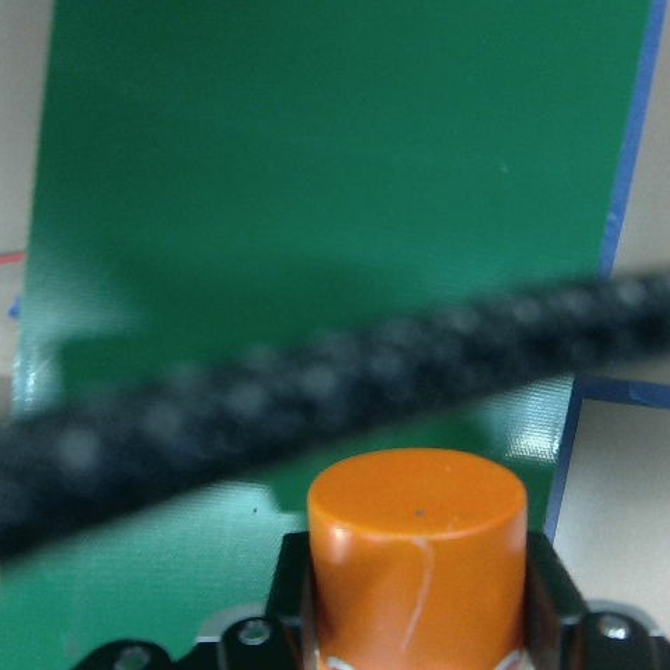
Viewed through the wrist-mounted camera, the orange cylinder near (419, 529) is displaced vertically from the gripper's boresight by 1.0 inches up.
